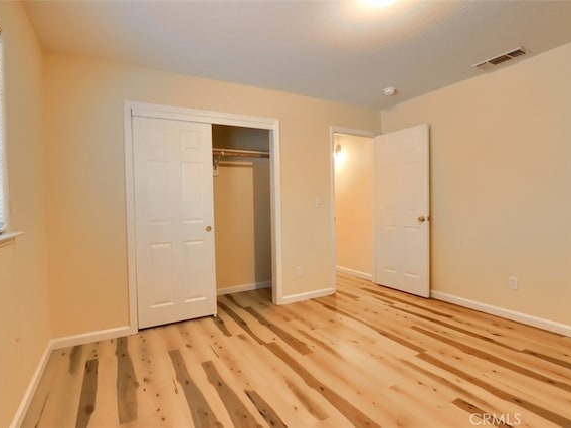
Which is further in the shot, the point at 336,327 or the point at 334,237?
the point at 334,237

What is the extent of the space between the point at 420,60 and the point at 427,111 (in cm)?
102

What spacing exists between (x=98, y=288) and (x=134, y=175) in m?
1.05

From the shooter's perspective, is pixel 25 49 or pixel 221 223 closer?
pixel 25 49

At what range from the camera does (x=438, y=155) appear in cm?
361

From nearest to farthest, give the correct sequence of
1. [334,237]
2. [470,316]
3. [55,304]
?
[55,304], [470,316], [334,237]

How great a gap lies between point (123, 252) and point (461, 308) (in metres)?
3.52

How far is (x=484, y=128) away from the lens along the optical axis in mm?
3185

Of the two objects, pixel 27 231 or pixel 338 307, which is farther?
pixel 338 307

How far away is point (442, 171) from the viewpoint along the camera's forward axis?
11.8 ft

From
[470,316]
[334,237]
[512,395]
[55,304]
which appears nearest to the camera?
[512,395]

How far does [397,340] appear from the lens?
101 inches

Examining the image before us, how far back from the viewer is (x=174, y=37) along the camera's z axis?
2.26 m

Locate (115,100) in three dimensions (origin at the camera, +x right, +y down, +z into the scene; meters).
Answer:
(-1.53, -1.01, 2.63)

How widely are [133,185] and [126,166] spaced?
18 cm

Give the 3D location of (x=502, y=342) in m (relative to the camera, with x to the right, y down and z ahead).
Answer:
(1.77, 1.05, 2.52)

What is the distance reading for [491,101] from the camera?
122 inches

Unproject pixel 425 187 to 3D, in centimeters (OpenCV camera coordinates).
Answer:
(166, -32, 363)

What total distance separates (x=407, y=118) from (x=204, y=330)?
3.48 metres

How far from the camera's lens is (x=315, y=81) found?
3.20 meters

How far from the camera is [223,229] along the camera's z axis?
12.9ft

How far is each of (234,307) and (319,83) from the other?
8.71ft

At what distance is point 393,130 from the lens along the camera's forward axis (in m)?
4.11
